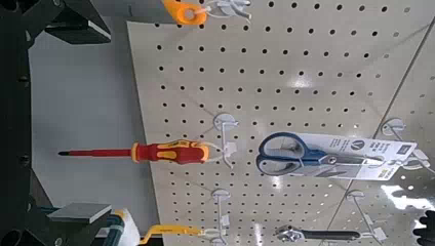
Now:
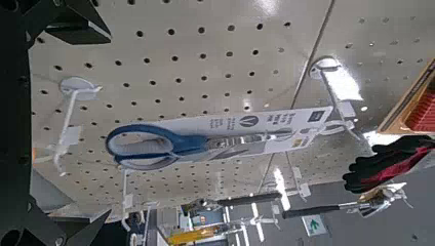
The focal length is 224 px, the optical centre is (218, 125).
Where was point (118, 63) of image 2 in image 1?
[257, 107]
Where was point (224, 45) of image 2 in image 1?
[326, 103]
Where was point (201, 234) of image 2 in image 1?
out of view
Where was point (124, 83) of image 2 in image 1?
[254, 121]
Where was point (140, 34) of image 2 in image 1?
[278, 91]
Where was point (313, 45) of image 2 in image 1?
[386, 109]
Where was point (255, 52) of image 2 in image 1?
[346, 110]
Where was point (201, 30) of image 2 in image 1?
[315, 92]
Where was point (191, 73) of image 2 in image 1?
[299, 120]
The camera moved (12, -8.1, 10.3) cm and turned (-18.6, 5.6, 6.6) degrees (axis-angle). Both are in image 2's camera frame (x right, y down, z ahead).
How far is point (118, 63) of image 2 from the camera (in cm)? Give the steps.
In image 1: (257, 107)
Lens distortion: small
With the camera's turn undone = (257, 107) rotated by (18.6, -5.6, -6.6) degrees = (230, 26)
Parallax in x = 230 − 118 = 112 px
Pixels from centre = 230 − 218 = 12 px
Depth = (focal length × move right − pixels from centre × move ahead) / parallax = (224 × 12 − 12 × 10.3) / 112 = (2688 − 123.6) / 112 = 2564.4 / 112 = 22.9 cm
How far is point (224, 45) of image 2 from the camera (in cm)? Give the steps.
In image 1: (326, 103)
Lens distortion: small
With the camera's turn undone = (326, 103) rotated by (18.6, -5.6, -6.6) degrees = (301, 15)
Parallax in x = 301 − 224 = 77 px
Pixels from centre = 301 − 218 = 83 px
Depth = (focal length × move right − pixels from centre × move ahead) / parallax = (224 × 12 − 83 × 10.3) / 77 = (2688 − 854.9) / 77 = 1833.1 / 77 = 23.8 cm
